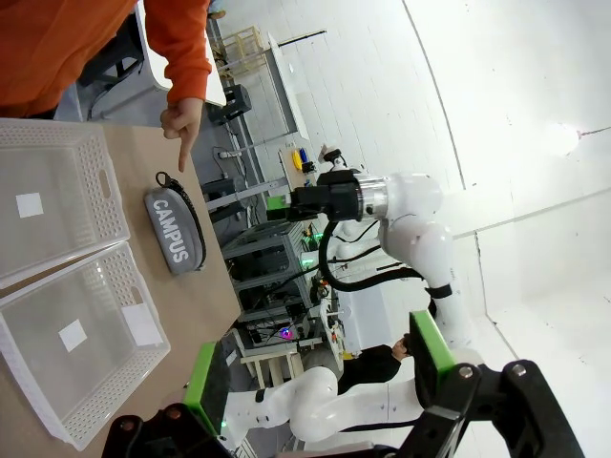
Which is nearer to the camera, would you say: the pouch at (174, 230) or the surface at (296, 88)?
Answer: The pouch at (174, 230).
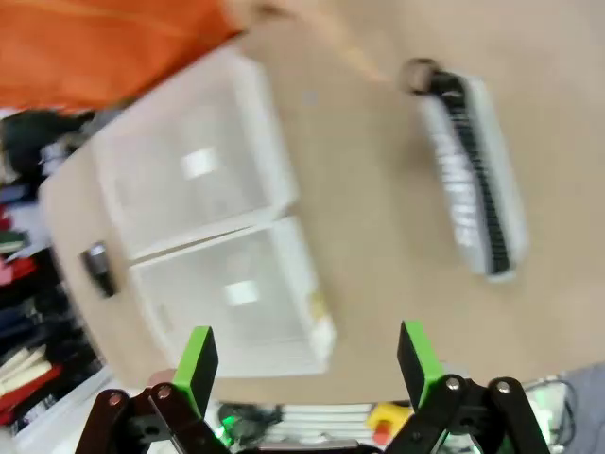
Which is nearer to the camera, would you say: the stapler at (96, 260) or the pouch at (473, 180)?
Answer: The pouch.
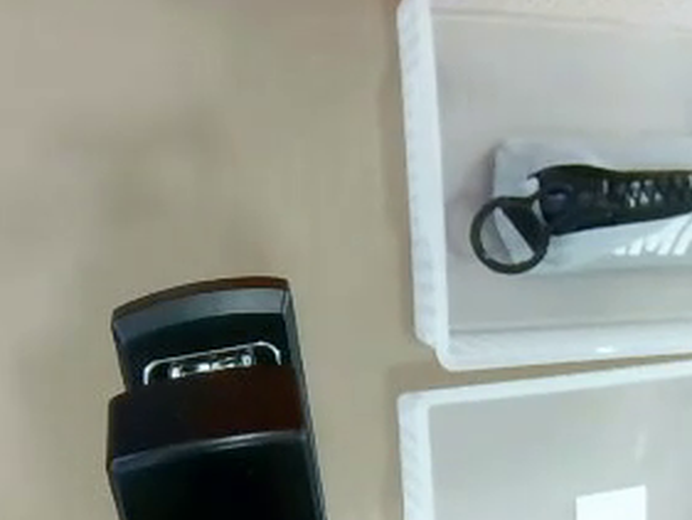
Which is nearer to the camera, would you say: the surface at (678, 400) or the surface at (481, 358)?
Answer: The surface at (481, 358).
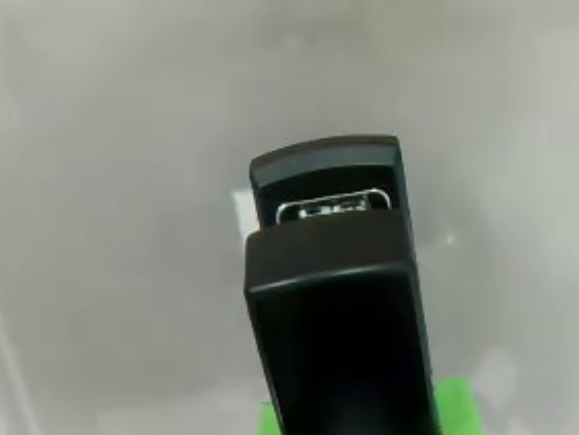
Which is nearer to the camera, would you say: the stapler at (345, 398) or the surface at (378, 172)?
Answer: The stapler at (345, 398).
